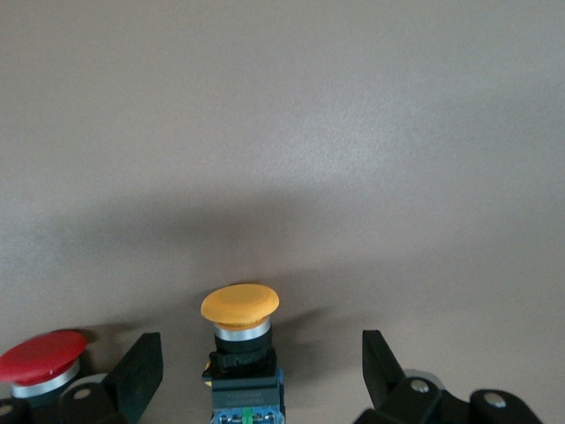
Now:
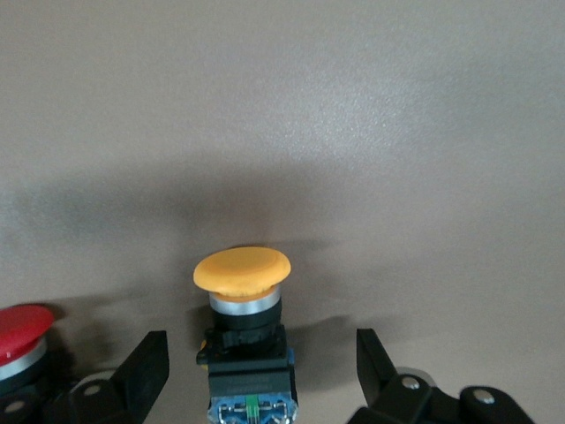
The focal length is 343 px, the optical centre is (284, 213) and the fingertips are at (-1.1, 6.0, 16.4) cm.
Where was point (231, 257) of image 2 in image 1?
[231, 293]
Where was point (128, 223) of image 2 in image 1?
[149, 254]
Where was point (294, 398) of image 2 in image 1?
[282, 411]
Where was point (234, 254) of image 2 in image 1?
[234, 291]
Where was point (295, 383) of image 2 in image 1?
[283, 399]
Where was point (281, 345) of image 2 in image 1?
[271, 366]
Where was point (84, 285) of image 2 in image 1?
[111, 314]
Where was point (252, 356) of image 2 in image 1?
[247, 375]
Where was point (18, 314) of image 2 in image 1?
[57, 338]
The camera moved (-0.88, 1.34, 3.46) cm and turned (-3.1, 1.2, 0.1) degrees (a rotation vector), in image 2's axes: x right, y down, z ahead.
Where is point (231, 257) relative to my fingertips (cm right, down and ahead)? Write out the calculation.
Match in image 1: (231, 293)
Lens distortion: small
With the camera's turn undone = (231, 293) rotated by (3.1, -1.2, -0.1) degrees = (224, 274)
Parallax in y = 274 - 257 = 17 px
Pixels from centre = 274 - 213 = 61 px
Depth = (focal length × move down - pixels from centre × move ahead) / parallax = (343 × 1.34 - 61 × 3.46) / 17 = (459.62 - 211.06) / 17 = 248.56 / 17 = 14.6 cm
Right of the camera = (x - centre x) × depth / focal length = (231 - 284) × 14.6 / 343 = -2.3 cm
Down from the camera = (y - centre y) × depth / focal length = (257 - 213) × 14.6 / 343 = 1.9 cm
Offset = (right, down, depth) - fingertips = (-2.3, 1.9, 14.6) - (-1.1, 6.0, 16.4) = (-1.2, -4.1, -1.8) cm
Between the fingers? no
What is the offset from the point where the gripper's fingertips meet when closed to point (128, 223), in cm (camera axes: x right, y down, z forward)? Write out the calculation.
Match in image 1: (149, 254)
Lens distortion: small
With the camera's turn undone = (149, 254) rotated by (3.1, -1.2, -0.1) degrees = (141, 236)
Parallax in x = 141 - 128 = 13 px
Pixels from centre = 141 - 284 = -143 px
Depth = (focal length × move right - pixels from centre × move ahead) / parallax = (343 × (-0.88) - (-143) × 3.46) / 13 = (-301.84 - (-494.78)) / 13 = 192.94 / 13 = 14.8 cm
Right of the camera = (x - centre x) × depth / focal length = (128 - 284) × 14.8 / 343 = -6.7 cm
Down from the camera = (y - centre y) × depth / focal length = (223 - 213) × 14.8 / 343 = 0.4 cm
Offset = (right, down, depth) - fingertips = (-6.7, 0.4, 14.8) - (-1.1, 6.0, 16.4) = (-5.6, -5.6, -1.6) cm
Between the fingers? no
